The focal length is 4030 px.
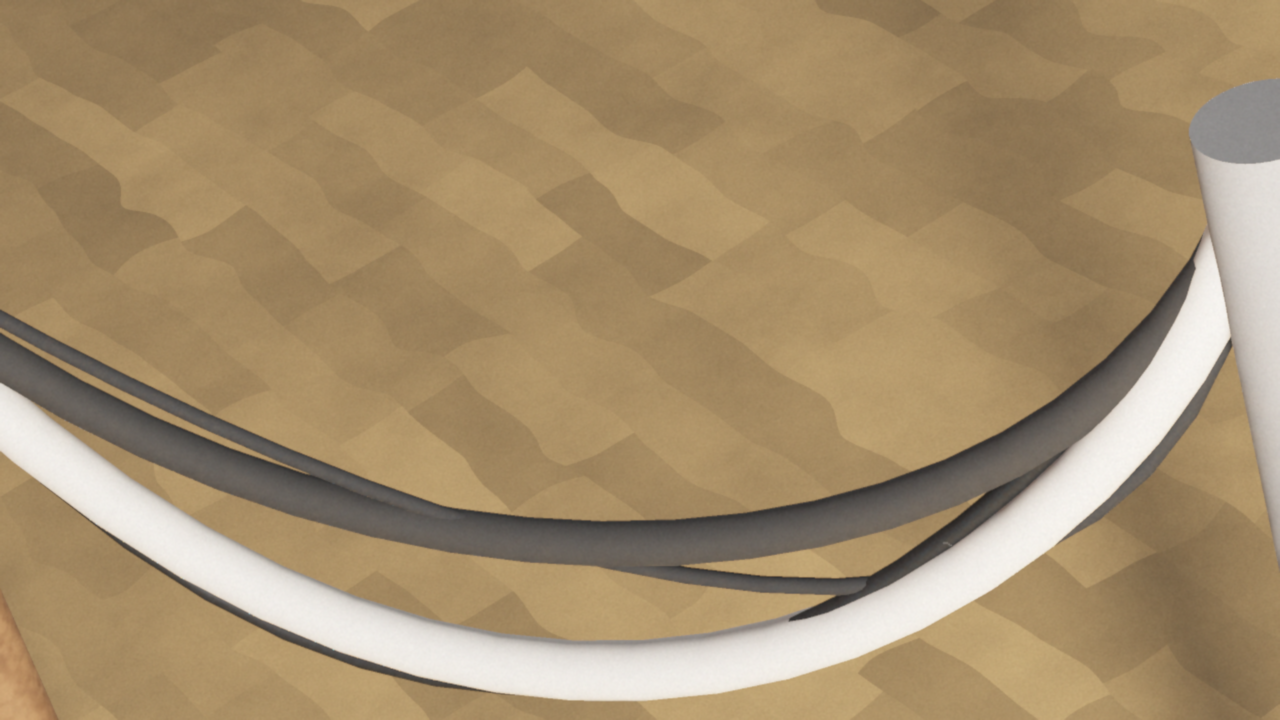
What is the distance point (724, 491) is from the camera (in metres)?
1.26

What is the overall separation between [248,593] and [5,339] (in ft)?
0.24

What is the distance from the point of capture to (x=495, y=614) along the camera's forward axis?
1.24 m

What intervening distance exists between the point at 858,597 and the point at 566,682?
0.07 meters

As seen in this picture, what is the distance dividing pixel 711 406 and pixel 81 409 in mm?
502

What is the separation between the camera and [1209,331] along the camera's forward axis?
2.285 feet

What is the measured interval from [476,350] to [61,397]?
54.6cm

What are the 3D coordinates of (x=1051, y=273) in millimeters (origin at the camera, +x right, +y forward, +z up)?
(134, 1312, 28)

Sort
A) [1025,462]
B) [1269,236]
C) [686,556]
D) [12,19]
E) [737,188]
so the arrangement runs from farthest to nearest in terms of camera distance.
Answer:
[12,19] → [737,188] → [686,556] → [1025,462] → [1269,236]

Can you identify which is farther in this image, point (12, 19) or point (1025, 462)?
point (12, 19)

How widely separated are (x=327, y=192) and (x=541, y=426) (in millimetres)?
191

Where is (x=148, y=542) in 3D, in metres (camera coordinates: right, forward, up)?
(-0.102, 0.833, -0.038)

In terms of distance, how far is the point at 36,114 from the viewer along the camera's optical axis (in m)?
1.57

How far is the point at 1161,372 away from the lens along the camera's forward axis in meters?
0.71

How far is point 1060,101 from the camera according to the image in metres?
1.39

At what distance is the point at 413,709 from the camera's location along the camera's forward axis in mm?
1214

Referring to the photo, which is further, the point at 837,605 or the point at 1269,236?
the point at 837,605

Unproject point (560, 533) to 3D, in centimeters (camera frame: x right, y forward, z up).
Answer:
(-1.6, 79.2, -3.4)

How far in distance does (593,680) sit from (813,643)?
0.05 meters

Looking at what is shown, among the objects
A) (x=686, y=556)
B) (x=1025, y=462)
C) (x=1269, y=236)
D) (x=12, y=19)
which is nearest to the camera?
(x=1269, y=236)

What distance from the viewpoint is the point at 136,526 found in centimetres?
83.2

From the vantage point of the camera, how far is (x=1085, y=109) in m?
1.39
